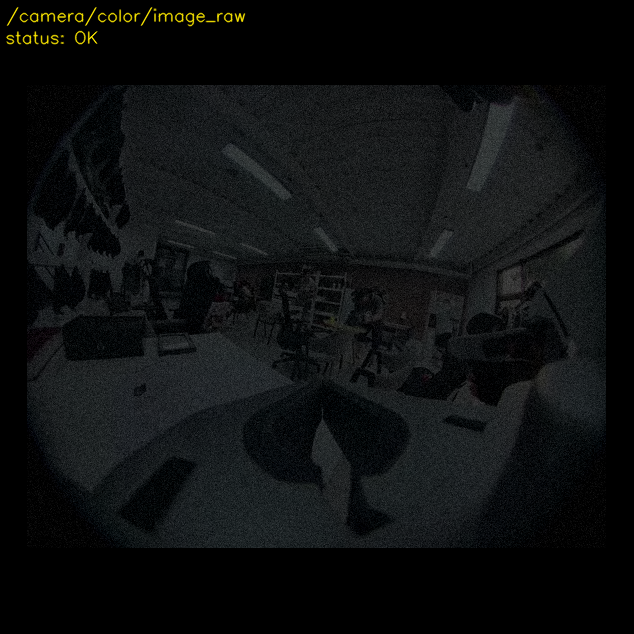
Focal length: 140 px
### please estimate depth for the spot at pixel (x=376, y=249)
Approximately 3.68 metres

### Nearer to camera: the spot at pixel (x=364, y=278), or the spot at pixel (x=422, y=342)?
The spot at pixel (x=422, y=342)

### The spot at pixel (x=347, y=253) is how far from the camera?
Approximately 4.17 metres

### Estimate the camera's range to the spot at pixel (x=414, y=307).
Approximately 3.66 metres

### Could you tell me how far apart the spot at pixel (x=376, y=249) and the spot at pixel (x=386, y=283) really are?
Approximately 1.10 metres

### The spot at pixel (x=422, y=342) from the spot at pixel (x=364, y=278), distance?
Approximately 2.66 metres

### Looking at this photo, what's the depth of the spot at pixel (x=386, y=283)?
Approximately 3.99 metres

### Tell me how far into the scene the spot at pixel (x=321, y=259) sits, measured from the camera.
Approximately 4.62 metres

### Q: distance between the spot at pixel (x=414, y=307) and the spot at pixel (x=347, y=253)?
Approximately 2.70 metres

